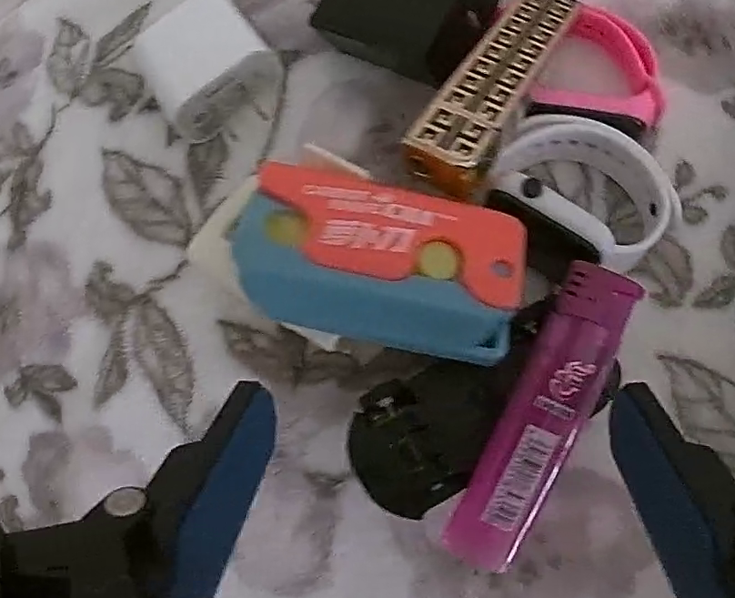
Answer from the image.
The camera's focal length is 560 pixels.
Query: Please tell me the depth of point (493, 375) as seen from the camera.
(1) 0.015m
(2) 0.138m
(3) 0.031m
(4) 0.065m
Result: 2
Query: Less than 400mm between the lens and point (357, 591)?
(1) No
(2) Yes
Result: 2
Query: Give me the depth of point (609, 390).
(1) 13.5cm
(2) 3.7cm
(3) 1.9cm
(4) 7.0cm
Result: 1
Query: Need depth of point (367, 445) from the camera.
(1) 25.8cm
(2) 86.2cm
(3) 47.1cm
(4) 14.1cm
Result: 4
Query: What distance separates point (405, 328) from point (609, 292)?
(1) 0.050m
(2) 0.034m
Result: 1
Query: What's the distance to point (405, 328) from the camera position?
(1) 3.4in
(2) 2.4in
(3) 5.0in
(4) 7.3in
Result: 3
